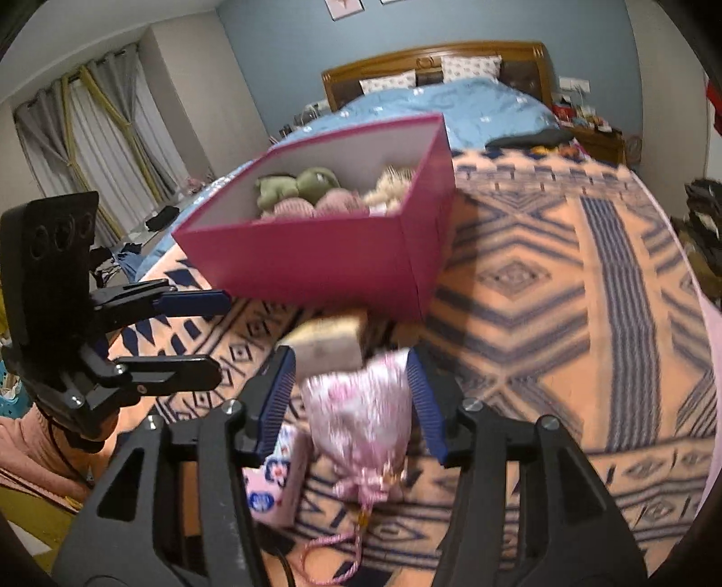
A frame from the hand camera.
Operator: is pixel (365,408) nearer to camera compared to pixel (323,51)
Robot: Yes.
Operator: Could you check which is nearer to the camera, the open magenta box near (315,257) or pixel (514,110)? Not visible? Then just say can't see it.
Robot: open magenta box near (315,257)
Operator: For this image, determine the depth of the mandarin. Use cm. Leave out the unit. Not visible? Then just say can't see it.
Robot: can't see it
Operator: How far away does the small pink flowered box sit from the point where this was shot, in cm? Leave out the unit. Not visible? Then just say can't see it.
Robot: 13
Operator: Figure out whether the pink drawstring pouch or pixel (202,159) is nearer the camera. Not visible? Then just say can't see it.
Robot: pink drawstring pouch
